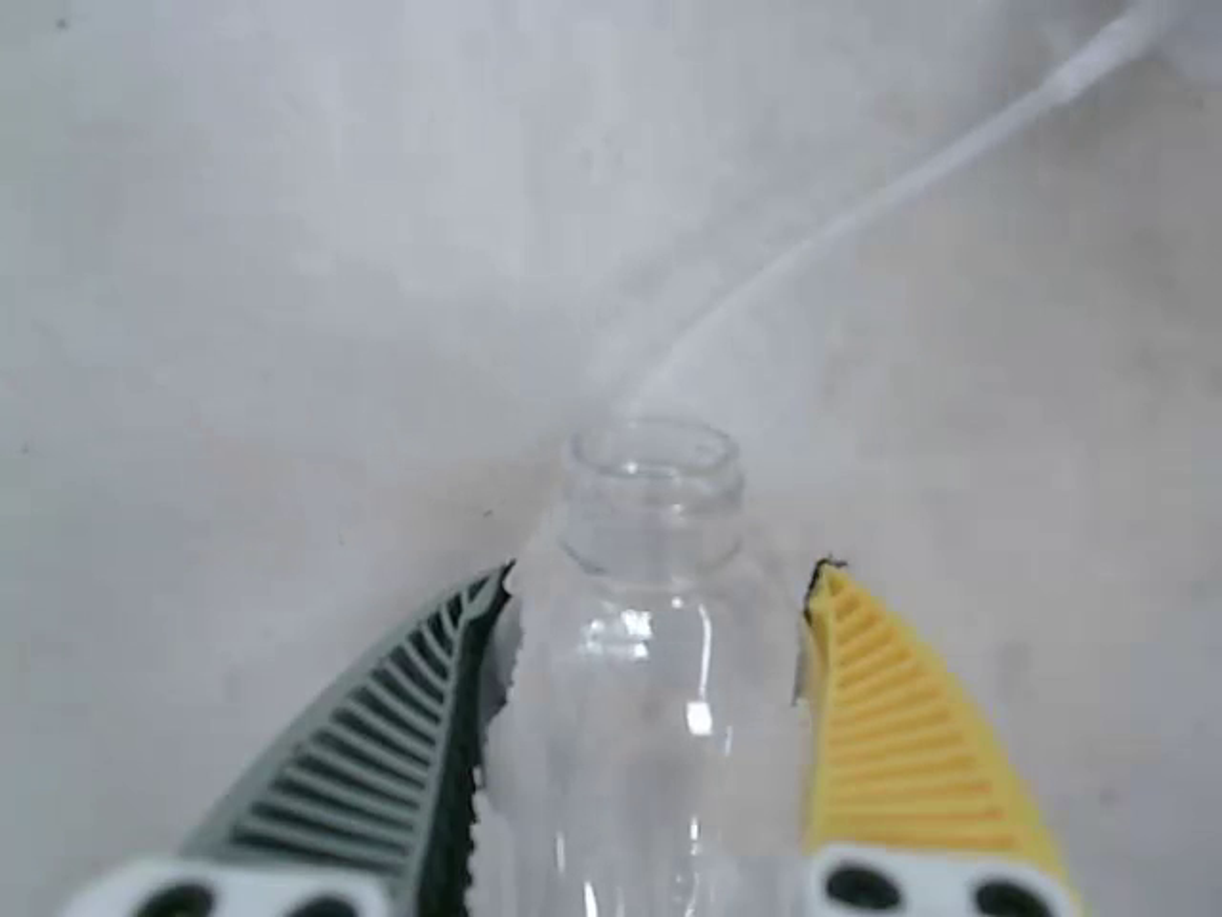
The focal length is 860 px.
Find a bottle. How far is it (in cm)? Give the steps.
Position in the image: (652, 744)
Edges: (514, 667), (799, 667)
Size in pixels = 799 - 514 = 285 px
Actual size ≈ 3.7 cm
Depth = focal length · actual size / size in pixels = 860 · 3.7 / 285 = 11.2 cm
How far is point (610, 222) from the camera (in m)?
0.129
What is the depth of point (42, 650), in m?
0.149
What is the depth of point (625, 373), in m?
0.134
